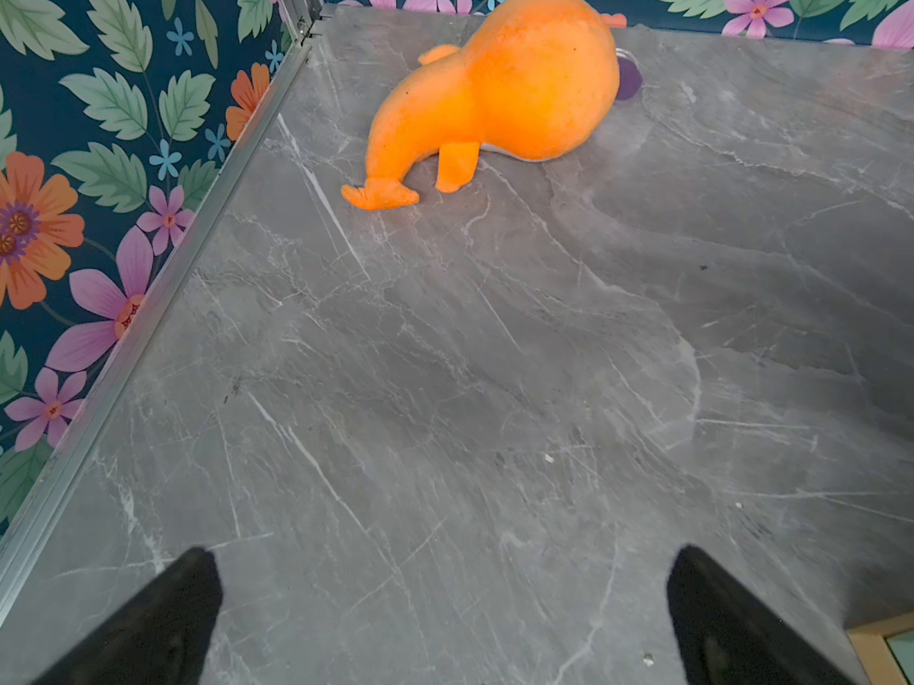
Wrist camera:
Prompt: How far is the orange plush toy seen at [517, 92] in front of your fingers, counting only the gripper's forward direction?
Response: 29.2 centimeters

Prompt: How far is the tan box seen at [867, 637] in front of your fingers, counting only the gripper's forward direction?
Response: 7.1 centimeters

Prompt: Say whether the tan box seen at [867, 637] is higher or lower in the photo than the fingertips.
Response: lower

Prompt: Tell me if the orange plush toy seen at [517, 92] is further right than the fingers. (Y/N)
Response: Y

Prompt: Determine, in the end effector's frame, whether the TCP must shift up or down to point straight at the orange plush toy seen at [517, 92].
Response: up

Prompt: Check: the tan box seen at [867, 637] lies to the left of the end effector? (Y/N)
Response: N

